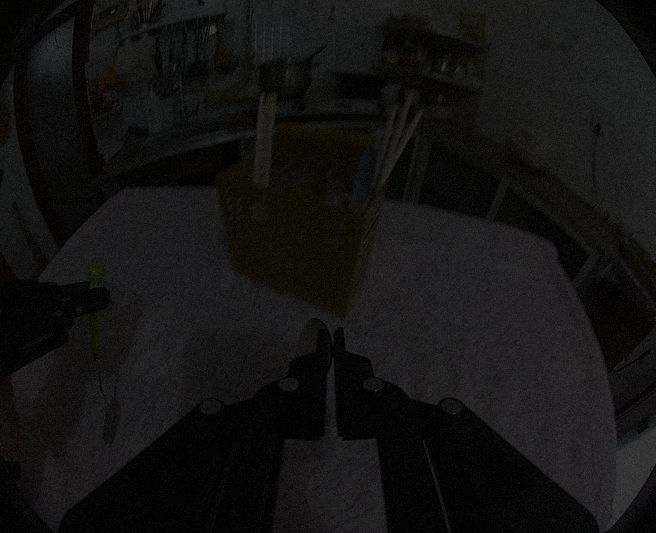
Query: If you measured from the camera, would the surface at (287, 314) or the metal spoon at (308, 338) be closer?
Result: the metal spoon at (308, 338)
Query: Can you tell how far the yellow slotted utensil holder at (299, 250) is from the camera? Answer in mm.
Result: approx. 230mm
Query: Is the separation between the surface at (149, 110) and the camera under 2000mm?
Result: yes
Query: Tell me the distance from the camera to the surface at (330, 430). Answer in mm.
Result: approx. 179mm
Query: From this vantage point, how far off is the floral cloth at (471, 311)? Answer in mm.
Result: approx. 275mm
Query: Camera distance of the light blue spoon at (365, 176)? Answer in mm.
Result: approx. 221mm
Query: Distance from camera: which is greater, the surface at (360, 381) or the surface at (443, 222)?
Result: the surface at (443, 222)
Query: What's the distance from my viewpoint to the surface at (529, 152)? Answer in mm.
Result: approx. 793mm
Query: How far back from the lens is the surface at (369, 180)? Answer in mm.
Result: approx. 218mm
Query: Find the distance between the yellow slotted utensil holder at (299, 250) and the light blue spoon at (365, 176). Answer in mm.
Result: approx. 92mm
